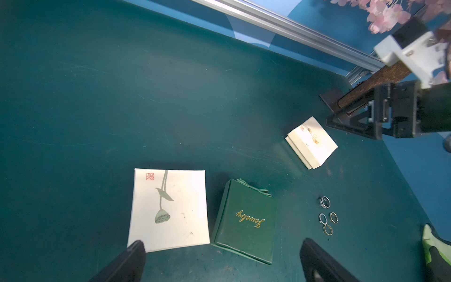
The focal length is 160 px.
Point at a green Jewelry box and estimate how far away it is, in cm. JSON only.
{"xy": [245, 225], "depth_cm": 20.8}
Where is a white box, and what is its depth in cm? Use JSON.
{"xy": [312, 144], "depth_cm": 32.1}
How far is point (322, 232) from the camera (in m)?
0.29
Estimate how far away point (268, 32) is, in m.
0.43
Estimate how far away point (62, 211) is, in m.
0.18
